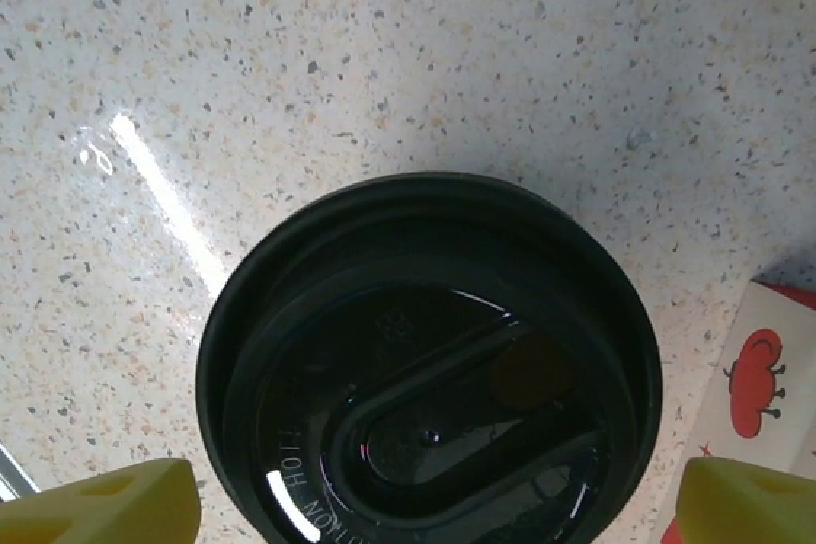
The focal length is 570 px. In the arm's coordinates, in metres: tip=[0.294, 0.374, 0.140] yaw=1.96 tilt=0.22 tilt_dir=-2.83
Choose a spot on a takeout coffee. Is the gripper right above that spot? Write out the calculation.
Takeout coffee: pixel (426, 392)
Spot straight below the gripper: (435, 456)
Error right in the picture ≈ -0.001 m
Error up in the picture ≈ 0.013 m
Picture right, in the arm's axes = (cos(yaw), sin(yaw)) = (cos(1.96), sin(1.96)) = (-0.379, 0.925)
Picture up, in the arm's axes = (-sin(yaw), cos(yaw)) = (-0.925, -0.379)
Move = error right × picture right + error up × picture up = -0.001 × (-0.379, 0.925) + 0.013 × (-0.925, -0.379) = (-0.012, -0.006) m
Target = tip + move = (0.294, 0.374) + (-0.012, -0.006) = (0.282, 0.368) m
Length of the move = √((-0.012)² + (-0.006)²) = 0.013 m
Lined up (within 0.02 m)? 0.013 < 0.02, so yes
